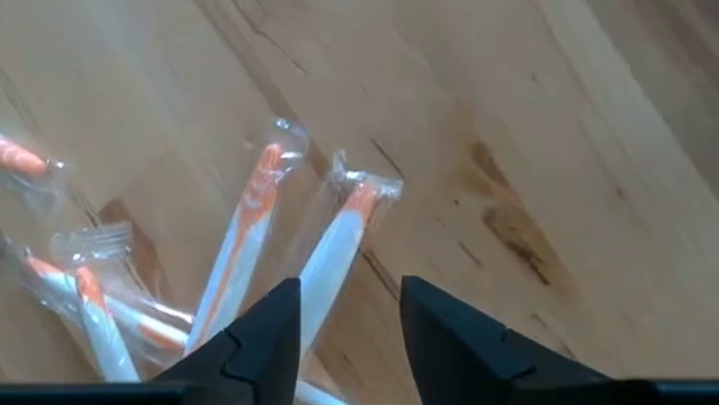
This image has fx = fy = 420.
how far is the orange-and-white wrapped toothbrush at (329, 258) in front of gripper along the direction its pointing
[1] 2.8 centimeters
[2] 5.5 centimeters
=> 1
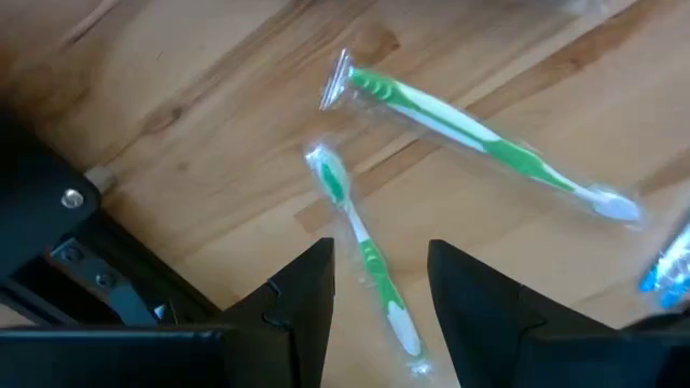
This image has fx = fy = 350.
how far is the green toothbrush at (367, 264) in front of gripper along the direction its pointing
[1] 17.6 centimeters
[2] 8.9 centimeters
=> 2
